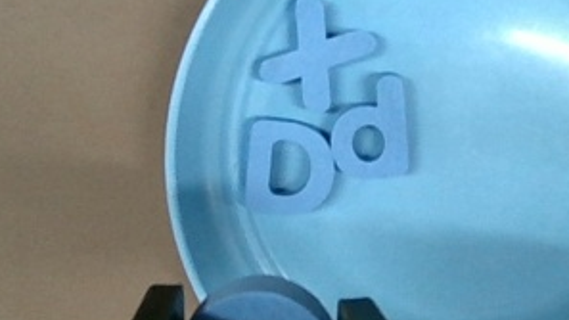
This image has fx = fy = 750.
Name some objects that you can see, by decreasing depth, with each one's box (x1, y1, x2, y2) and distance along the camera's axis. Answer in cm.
- blue foam letter: [243, 119, 335, 215]; 24.3 cm
- blue foam letter: [331, 75, 408, 178]; 23.9 cm

